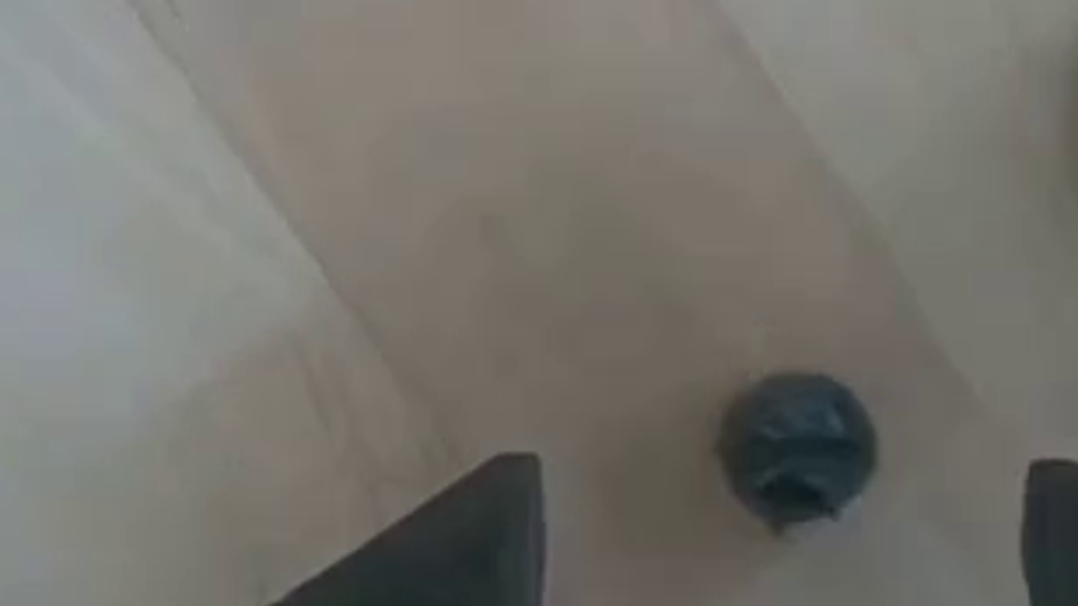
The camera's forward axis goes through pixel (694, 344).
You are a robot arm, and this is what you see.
What is the position of the small dark round berry expressed in the camera frame? Axes: x forward, y left, z up. Answer in inches.
(4.0, -0.4, -0.4)
